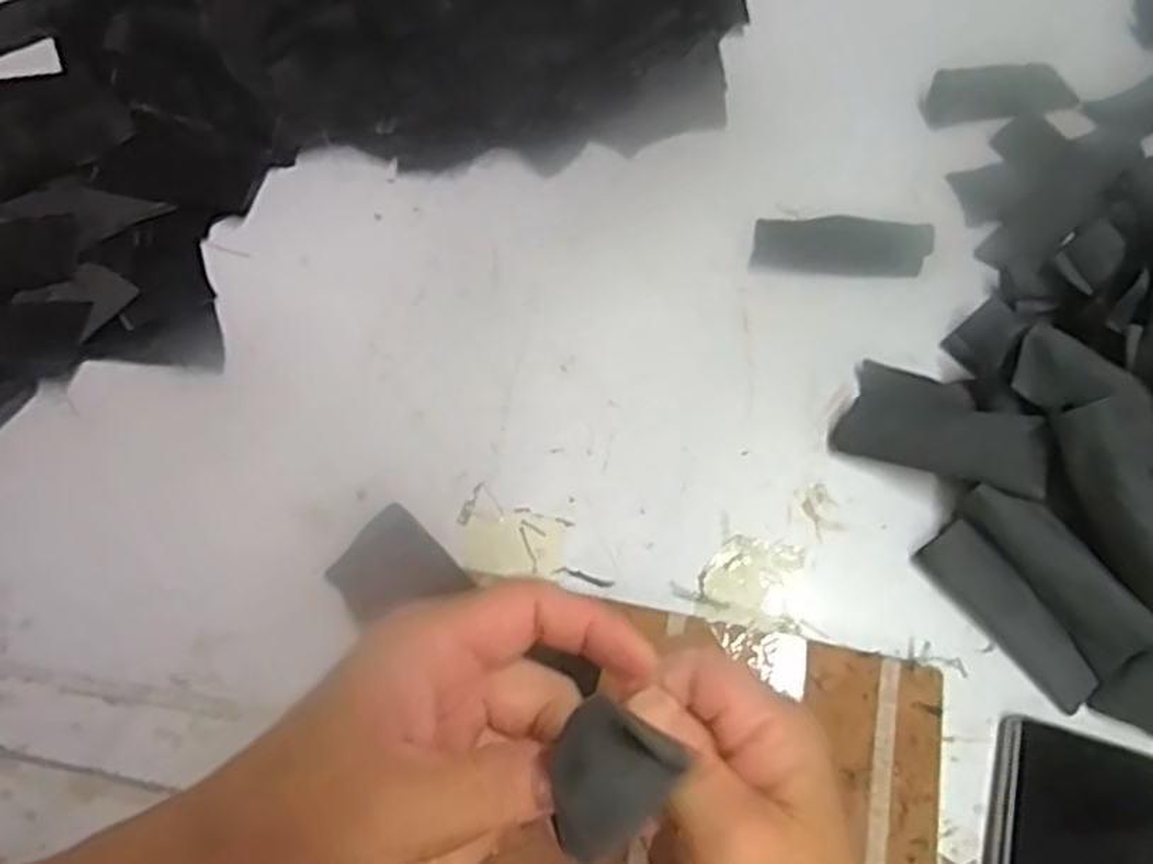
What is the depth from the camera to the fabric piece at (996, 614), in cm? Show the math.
Edges: (936, 537), (1091, 694)
True size across the view ≈ 11.4 cm
Apparent size = √((1091 - 936)² + (694 - 537)²) = 221 px
Focal length ≈ 850 px
Depth = focal length × true size / apparent size = 850 × 11.4 / 221 = 43.8 cm
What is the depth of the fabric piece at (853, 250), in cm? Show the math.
Edges: (753, 237), (932, 251)
True size across the view ≈ 11.3 cm
Apparent size = √((932 - 753)² + (251 - 237)²) = 180 px
Depth = focal length × true size / apparent size = 850 × 11.3 / 180 = 53.4 cm
